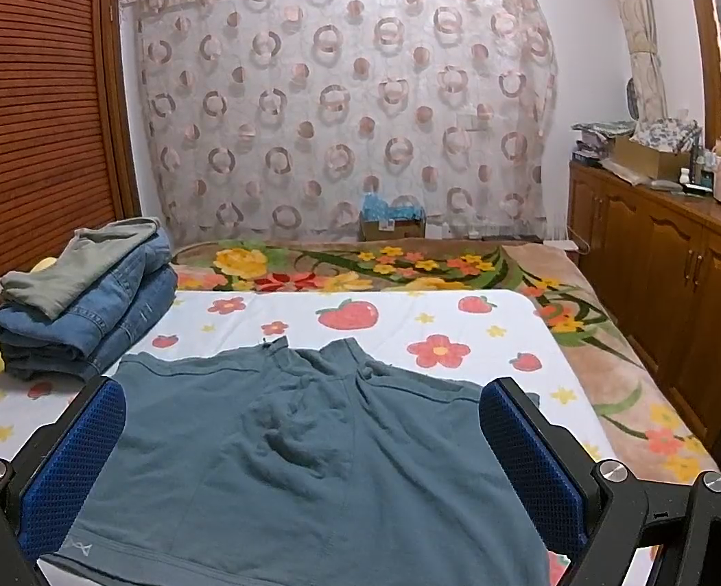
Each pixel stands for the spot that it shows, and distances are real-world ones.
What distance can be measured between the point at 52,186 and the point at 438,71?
1821 mm

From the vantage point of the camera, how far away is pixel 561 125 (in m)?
1.992

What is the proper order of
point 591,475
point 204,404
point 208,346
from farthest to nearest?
point 208,346
point 204,404
point 591,475

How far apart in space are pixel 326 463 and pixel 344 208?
2.067m

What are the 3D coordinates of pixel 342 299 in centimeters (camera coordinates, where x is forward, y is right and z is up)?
(52.0, -2.1, -0.8)

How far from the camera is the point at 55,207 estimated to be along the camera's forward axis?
1034 millimetres

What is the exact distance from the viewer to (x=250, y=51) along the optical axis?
1.956 meters

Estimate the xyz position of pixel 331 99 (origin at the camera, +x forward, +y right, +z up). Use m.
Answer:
(2.050, -0.129, 0.995)

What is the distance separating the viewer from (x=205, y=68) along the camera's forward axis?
78.43 inches

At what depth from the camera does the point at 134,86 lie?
6.612 ft

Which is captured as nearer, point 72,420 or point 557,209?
point 72,420

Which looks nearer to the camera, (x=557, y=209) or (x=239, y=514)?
(x=239, y=514)

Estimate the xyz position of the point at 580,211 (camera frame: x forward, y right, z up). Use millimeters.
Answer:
(2026, 1174, 400)

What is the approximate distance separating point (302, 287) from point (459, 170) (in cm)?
124.0

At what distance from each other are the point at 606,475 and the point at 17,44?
139.3cm

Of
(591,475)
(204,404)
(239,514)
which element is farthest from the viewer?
(204,404)

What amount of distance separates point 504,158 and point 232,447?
2124 mm

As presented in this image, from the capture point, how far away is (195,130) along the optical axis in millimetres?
2140

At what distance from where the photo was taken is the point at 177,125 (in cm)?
212.8

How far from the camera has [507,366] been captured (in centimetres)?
37.4

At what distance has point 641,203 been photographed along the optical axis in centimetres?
142.8

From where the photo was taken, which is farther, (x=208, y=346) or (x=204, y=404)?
(x=208, y=346)

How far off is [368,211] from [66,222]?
1462 mm
